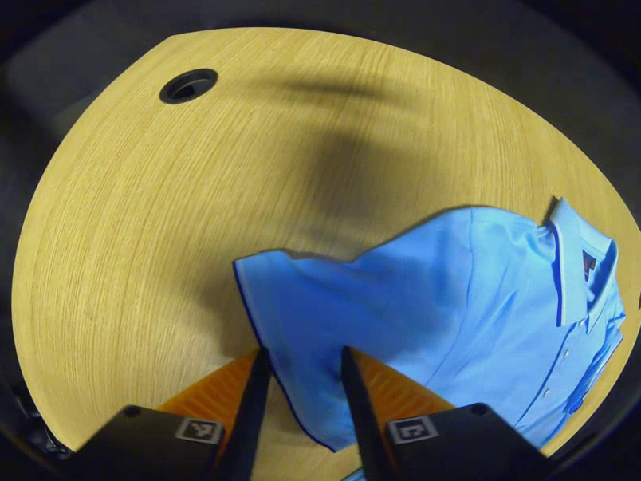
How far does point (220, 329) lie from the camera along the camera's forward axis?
0.444ft

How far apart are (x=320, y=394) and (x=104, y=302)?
0.171 meters

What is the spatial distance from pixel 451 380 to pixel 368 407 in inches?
3.56

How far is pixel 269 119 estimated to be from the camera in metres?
0.154

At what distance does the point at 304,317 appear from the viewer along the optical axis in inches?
5.41

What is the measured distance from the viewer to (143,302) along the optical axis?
13.5 cm

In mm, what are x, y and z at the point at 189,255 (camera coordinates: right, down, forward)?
(-80, 10, 141)

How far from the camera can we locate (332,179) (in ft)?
0.491

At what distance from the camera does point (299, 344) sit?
135 mm

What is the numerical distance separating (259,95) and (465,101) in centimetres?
17.1

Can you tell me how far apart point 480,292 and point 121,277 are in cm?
24.0

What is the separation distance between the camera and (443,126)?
15.9 cm

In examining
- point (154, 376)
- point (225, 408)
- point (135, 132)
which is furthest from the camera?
point (135, 132)

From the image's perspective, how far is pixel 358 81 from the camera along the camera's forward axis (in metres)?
0.162

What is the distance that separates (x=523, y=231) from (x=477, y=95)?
151mm

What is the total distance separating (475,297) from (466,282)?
0.013 m

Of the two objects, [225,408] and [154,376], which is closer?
[225,408]

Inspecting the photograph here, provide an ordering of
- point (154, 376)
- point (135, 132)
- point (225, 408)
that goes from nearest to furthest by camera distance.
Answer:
point (225, 408) < point (154, 376) < point (135, 132)

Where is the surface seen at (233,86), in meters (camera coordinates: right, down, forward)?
(-0.065, -0.139, 0.158)

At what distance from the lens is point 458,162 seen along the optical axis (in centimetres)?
15.5

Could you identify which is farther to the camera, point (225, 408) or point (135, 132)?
point (135, 132)

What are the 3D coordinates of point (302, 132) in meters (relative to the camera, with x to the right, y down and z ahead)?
(-0.011, -0.080, 0.153)

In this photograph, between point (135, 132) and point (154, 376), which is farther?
point (135, 132)
